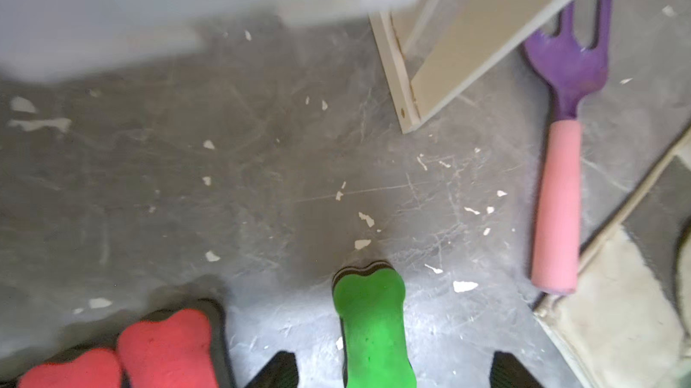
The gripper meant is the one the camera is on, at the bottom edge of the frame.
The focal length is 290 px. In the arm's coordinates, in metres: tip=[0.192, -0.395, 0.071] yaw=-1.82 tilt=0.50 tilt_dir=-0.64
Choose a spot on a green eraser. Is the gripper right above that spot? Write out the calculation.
Green eraser: at (368, 295)
Where the gripper would land: (366, 306)
Offset right in the image ~ 0.001 m
Offset up in the image ~ 0.007 m
Image right, in the arm's axes = (cos(yaw), sin(yaw)) = (cos(-1.82), sin(-1.82)) = (-0.247, -0.969)
Image up, in the arm's axes = (-sin(yaw), cos(yaw)) = (0.969, -0.247)
Move = offset right * image right + offset up * image up = 0.001 * (-0.247, -0.969) + 0.007 * (0.969, -0.247) = (0.007, -0.003) m
Target = tip + move = (0.192, -0.395) + (0.007, -0.003) = (0.199, -0.398) m
Distance to move = sqrt(0.007**2 + (-0.003)**2) = 0.008 m
Lined up (within 0.02 m)? 0.008 < 0.02, so yes
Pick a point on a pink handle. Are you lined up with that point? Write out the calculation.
Pink handle: at (554, 270)
Where the gripper would land: (366, 306)
Offset right in the image ~ 0.118 m
Offset up in the image ~ 0.012 m
Image right, in the arm's axes = (cos(yaw), sin(yaw)) = (cos(-1.82), sin(-1.82)) = (-0.247, -0.969)
Image up, in the arm's axes = (-sin(yaw), cos(yaw)) = (0.969, -0.247)
Move = offset right * image right + offset up * image up = 0.118 * (-0.247, -0.969) + 0.012 * (0.969, -0.247) = (-0.018, -0.117) m
Target = tip + move = (0.192, -0.395) + (-0.018, -0.117) = (0.174, -0.512) m
Distance to move = sqrt((-0.018)**2 + (-0.117)**2) = 0.118 m
Lined up (within 0.02 m)? 0.118 >= 0.02, so no
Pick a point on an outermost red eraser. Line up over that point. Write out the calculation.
Outermost red eraser: at (162, 348)
Where the gripper would land: (366, 306)
Offset right in the image ~ -0.096 m
Offset up in the image ~ -0.011 m
Image right, in the arm's axes = (cos(yaw), sin(yaw)) = (cos(-1.82), sin(-1.82)) = (-0.247, -0.969)
Image up, in the arm's axes = (-sin(yaw), cos(yaw)) = (0.969, -0.247)
Move = offset right * image right + offset up * image up = -0.096 * (-0.247, -0.969) + (-0.011) * (0.969, -0.247) = (0.013, 0.096) m
Target = tip + move = (0.192, -0.395) + (0.013, 0.096) = (0.205, -0.299) m
Distance to move = sqrt(0.013**2 + 0.096**2) = 0.097 m
Lined up before the move (within 0.02 m)? 0.097 >= 0.02, so no
